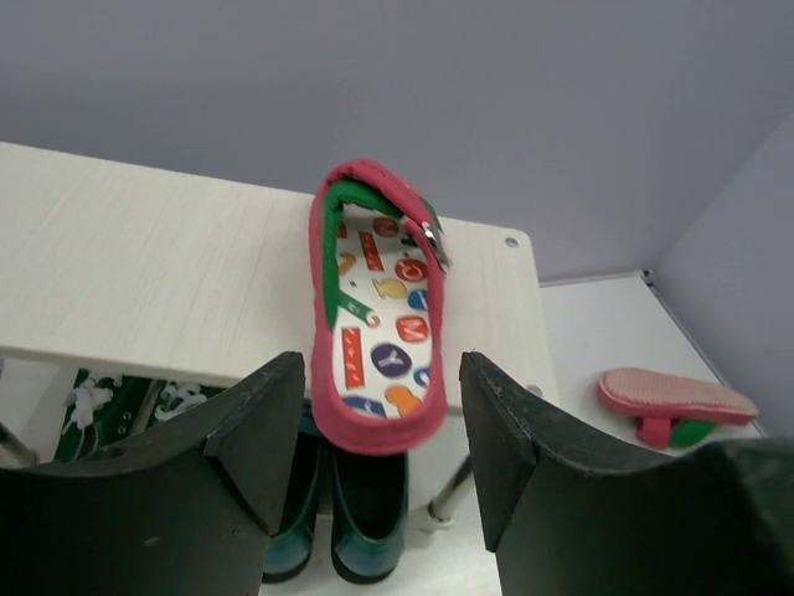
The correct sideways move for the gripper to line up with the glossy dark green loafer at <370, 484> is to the left.
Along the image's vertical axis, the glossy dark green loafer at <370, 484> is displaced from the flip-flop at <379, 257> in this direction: down.
